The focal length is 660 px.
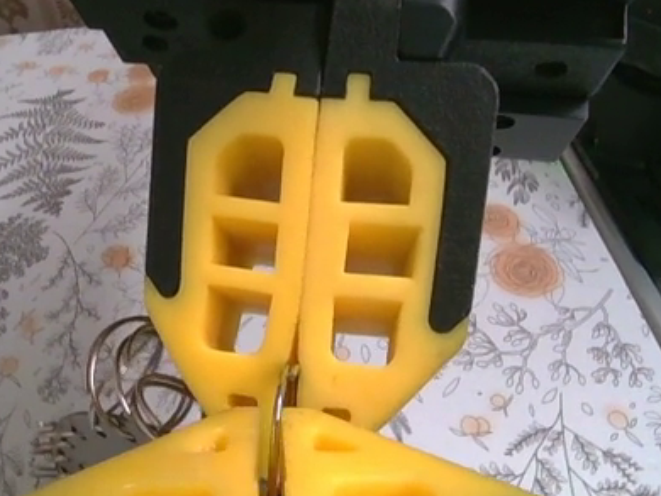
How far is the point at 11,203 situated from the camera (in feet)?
1.476

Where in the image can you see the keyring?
(283, 403)

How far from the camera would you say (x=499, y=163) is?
465mm

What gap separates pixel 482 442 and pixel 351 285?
0.255m

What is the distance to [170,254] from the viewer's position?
105mm

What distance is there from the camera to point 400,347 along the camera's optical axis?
0.337 ft

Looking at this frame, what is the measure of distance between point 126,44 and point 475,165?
0.073 meters

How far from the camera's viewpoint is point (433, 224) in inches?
4.01

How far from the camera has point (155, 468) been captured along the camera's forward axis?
0.073 meters

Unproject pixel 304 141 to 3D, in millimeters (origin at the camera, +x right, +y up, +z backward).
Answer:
(-4, 17, -102)

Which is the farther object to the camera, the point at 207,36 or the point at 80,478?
the point at 207,36

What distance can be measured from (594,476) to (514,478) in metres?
0.035

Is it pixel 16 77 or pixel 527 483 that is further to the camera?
pixel 16 77

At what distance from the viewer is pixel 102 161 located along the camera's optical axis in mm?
479

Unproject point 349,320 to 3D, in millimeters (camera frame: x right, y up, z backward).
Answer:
(3, -12, -111)

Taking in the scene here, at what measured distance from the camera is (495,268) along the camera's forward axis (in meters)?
0.403

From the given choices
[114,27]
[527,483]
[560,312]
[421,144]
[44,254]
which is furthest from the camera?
[44,254]

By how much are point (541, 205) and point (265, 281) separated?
36.4 centimetres
